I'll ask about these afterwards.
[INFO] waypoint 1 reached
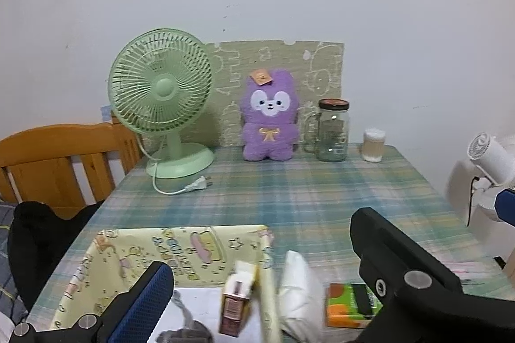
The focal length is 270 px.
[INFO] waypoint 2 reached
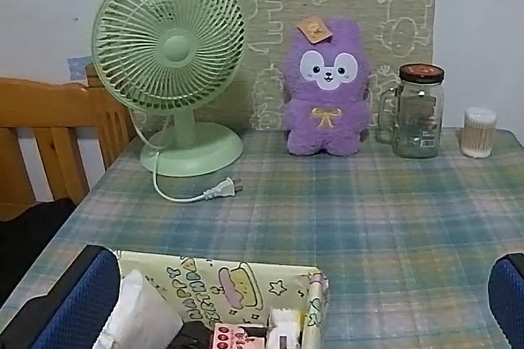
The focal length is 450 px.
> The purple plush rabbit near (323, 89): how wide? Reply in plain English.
In reality, the purple plush rabbit near (323, 89) is 13.5 cm wide.
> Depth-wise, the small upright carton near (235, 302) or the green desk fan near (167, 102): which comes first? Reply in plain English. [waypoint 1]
Looking at the small upright carton near (235, 302) and the green desk fan near (167, 102), the camera sits closer to the small upright carton.
